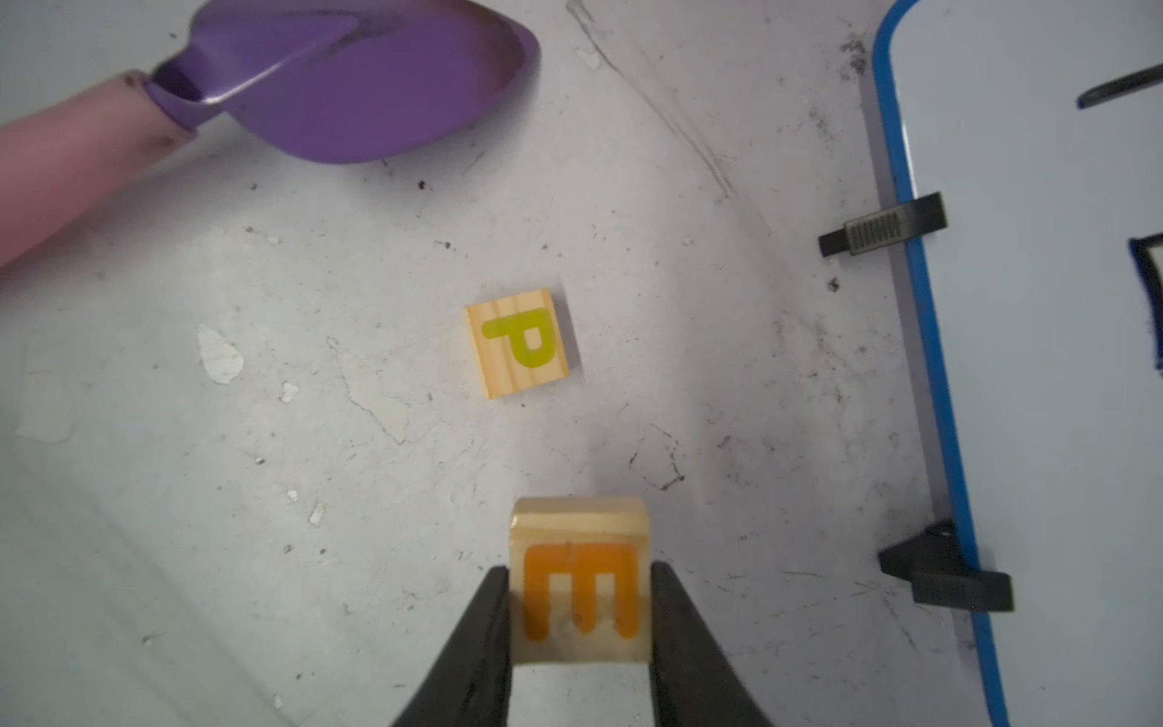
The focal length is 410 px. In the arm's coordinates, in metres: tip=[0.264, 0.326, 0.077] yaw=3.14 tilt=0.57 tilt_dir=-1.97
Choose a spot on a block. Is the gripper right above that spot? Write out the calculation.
Block: pixel (579, 541)
Going straight down, the gripper lands at: (577, 589)
Gap right in the picture ≈ -0.003 m
Gap up in the picture ≈ 0.015 m
Picture right, in the arm's axes = (cos(yaw), sin(yaw)) = (cos(3.14), sin(3.14)) = (-1.000, 0.002)
Picture up, in the arm's axes = (-sin(yaw), cos(yaw)) = (-0.002, -1.000)
Move = gap right × picture right + gap up × picture up = -0.003 × (-1.000, 0.002) + 0.015 × (-0.002, -1.000) = (0.003, -0.015) m
Target = tip + move = (0.264, 0.326) + (0.003, -0.015) = (0.267, 0.311) m
Distance to move = √(0.003² + (-0.015)²) = 0.015 m
Lined up (within 0.02 m)? 0.015 < 0.02, so yes
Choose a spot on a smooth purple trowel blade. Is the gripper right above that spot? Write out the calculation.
Smooth purple trowel blade: pixel (385, 74)
Going straight down, the gripper lands at: (577, 589)
Gap right in the picture ≈ -0.050 m
Gap up in the picture ≈ 0.125 m
Picture right, in the arm's axes = (cos(yaw), sin(yaw)) = (cos(3.14), sin(3.14)) = (-1.000, 0.002)
Picture up, in the arm's axes = (-sin(yaw), cos(yaw)) = (-0.002, -1.000)
Move = gap right × picture right + gap up × picture up = -0.050 × (-1.000, 0.002) + 0.125 × (-0.002, -1.000) = (0.050, -0.125) m
Target = tip + move = (0.264, 0.326) + (0.050, -0.125) = (0.314, 0.201) m
Distance to move = √(0.050² + (-0.125)²) = 0.135 m
Lined up (within 0.02 m)? 0.135 ≥ 0.02, so no
